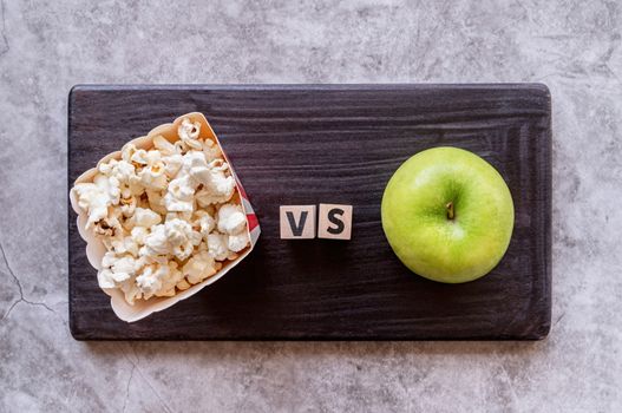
Q: How far is the dark wooden board at x=334, y=172 to the spot at x=273, y=287? A rough figure will do.
A: 8 centimetres
Q: What's the camera's distance to the paper popcorn carton at x=100, y=249? A rough figure will do.
A: 60 centimetres
Q: Quick one: depth of the dark wooden board at x=334, y=172? A rough figure will do.
A: 65 centimetres
Q: How far from the green apple at x=447, y=215 is the paper popcorn carton at x=100, y=249? A rough figure will do.
A: 20 centimetres
Q: Compute the norm of the vector from the spot at x=587, y=169 to the spot at x=319, y=34. A rough figure will do.
A: 20 centimetres
